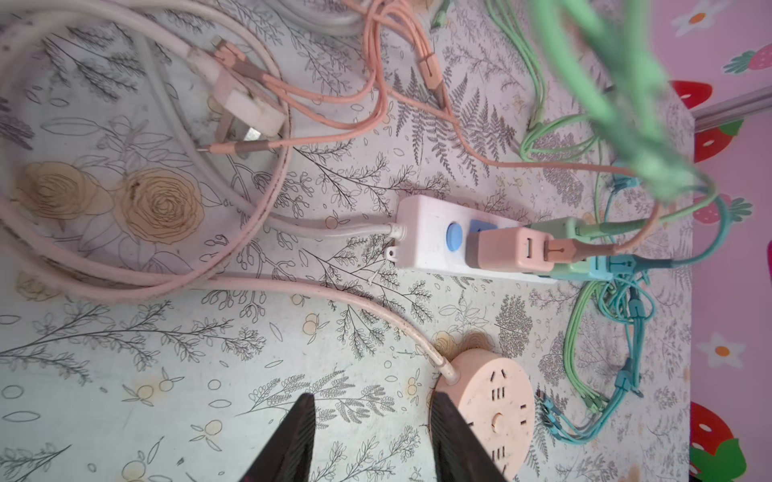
**If a vertical crop line were drawn between the white plug seen at <246, 109> and the round pink socket seen at <489, 413>, which side, right or left, should you keep to retain the white plug seen at <246, 109>?
A) left B) right**
A

**Which side edge of the frame is the white plug seen at <246, 109> farthest from: left or right?
A) right B) left**
A

**From the wrist camera's view, on which side of the gripper, left or right, could another object sit without sharing the white power strip seen at <430, 246>'s side?
A) right B) left**
B

